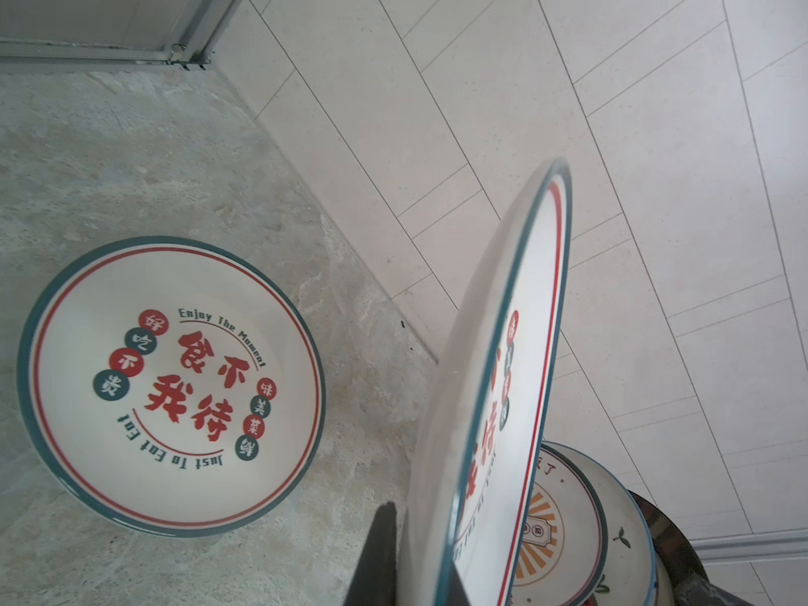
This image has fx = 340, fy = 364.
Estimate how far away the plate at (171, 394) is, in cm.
21.3
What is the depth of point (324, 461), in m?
0.321
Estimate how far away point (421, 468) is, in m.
0.066
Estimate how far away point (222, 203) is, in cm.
34.3
